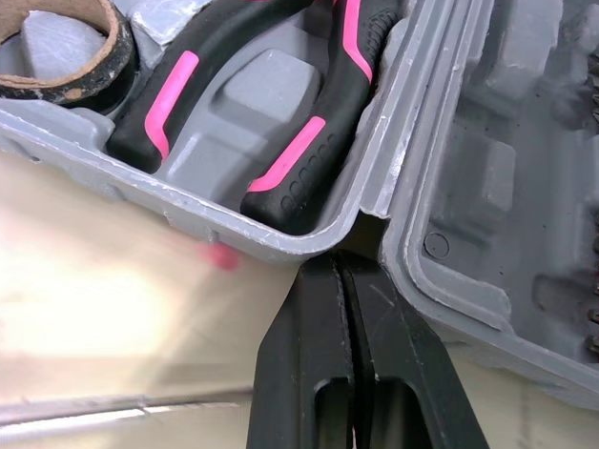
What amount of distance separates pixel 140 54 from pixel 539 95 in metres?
0.134

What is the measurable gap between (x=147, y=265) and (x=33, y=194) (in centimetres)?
3.3

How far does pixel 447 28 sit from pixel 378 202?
0.214ft

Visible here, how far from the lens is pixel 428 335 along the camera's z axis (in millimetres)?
62

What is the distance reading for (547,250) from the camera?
0.366ft

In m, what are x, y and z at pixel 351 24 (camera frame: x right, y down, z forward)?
(0.015, -0.057, 0.106)

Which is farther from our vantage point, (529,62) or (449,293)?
(529,62)

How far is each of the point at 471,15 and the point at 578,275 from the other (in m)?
0.086

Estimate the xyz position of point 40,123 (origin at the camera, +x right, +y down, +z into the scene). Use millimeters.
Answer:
(-53, -21, 76)

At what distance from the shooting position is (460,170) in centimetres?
11.4

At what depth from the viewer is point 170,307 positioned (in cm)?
9.1

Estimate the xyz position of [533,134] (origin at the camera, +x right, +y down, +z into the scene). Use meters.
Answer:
(0.081, -0.031, 0.128)

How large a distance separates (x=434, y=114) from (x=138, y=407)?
0.321 ft

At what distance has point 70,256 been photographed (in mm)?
91

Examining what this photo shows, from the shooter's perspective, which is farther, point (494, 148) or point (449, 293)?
point (494, 148)

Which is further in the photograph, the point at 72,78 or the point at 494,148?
the point at 494,148

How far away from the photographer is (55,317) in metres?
0.087

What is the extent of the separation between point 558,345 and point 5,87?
150 millimetres

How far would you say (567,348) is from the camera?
10.1 centimetres

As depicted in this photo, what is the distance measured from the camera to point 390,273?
3.03 inches

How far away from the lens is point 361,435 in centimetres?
6.2
